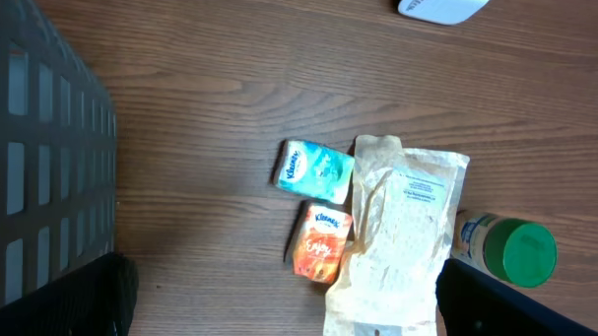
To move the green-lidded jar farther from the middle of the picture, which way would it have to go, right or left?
right
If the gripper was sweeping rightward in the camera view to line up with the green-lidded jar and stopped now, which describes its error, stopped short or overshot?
stopped short
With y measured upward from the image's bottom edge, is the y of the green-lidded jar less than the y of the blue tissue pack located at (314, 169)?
yes
